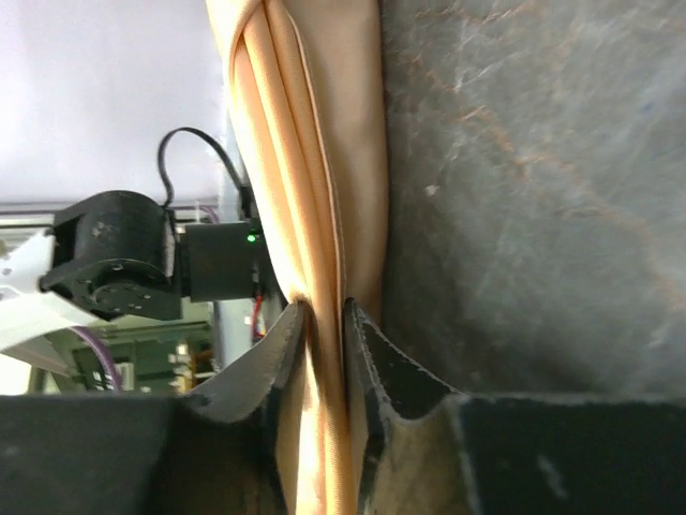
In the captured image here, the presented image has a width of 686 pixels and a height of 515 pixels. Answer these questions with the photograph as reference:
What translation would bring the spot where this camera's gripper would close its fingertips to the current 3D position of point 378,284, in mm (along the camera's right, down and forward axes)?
(19, -7, 23)

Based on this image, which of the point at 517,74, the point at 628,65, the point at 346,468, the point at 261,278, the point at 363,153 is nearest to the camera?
the point at 628,65

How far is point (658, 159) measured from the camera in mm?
80

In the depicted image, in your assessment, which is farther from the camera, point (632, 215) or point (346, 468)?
point (346, 468)

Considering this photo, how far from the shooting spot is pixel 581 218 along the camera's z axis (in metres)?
0.096

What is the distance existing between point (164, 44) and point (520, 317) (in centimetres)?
55.8

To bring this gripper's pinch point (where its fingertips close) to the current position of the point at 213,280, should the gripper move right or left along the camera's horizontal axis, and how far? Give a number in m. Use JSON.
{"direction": "left", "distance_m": 0.090}

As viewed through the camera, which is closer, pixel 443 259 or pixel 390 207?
pixel 443 259

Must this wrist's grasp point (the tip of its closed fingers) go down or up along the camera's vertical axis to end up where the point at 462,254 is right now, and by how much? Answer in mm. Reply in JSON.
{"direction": "up", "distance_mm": 18}

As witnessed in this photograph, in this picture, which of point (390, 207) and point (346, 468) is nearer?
point (346, 468)

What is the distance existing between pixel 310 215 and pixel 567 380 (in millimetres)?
79

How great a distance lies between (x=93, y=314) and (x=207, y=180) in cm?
39.4

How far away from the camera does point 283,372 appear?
0.092m

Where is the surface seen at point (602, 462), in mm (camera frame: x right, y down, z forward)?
(18, 14, 32)

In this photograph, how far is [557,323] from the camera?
0.339 feet

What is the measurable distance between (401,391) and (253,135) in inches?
3.54

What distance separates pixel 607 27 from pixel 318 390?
111 millimetres

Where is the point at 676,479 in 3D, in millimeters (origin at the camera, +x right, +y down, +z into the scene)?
(22, 15, 31)

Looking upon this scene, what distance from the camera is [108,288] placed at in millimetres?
298

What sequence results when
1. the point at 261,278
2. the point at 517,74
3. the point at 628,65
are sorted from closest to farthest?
1. the point at 628,65
2. the point at 517,74
3. the point at 261,278

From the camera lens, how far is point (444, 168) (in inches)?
5.57

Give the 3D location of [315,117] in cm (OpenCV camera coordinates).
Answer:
(-0.8, -4.3, 14.2)

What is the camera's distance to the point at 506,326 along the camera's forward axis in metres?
0.119

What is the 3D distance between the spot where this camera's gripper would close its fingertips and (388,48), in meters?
0.099

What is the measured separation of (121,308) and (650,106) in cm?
32.0

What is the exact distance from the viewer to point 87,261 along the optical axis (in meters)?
0.292

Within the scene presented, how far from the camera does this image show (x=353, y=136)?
6.14 inches
